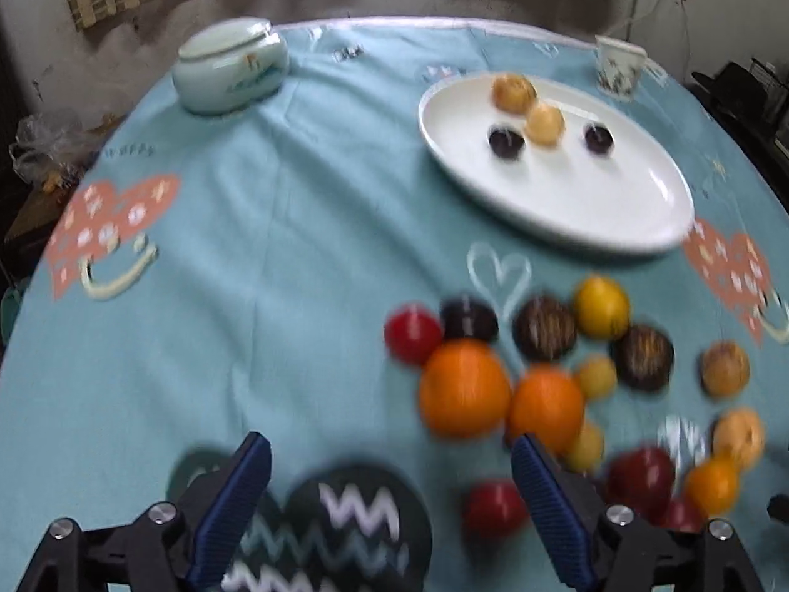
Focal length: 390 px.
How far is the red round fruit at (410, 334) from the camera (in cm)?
20.2
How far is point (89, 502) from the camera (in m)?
0.160
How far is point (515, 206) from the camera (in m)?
0.219
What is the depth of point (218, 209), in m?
0.262
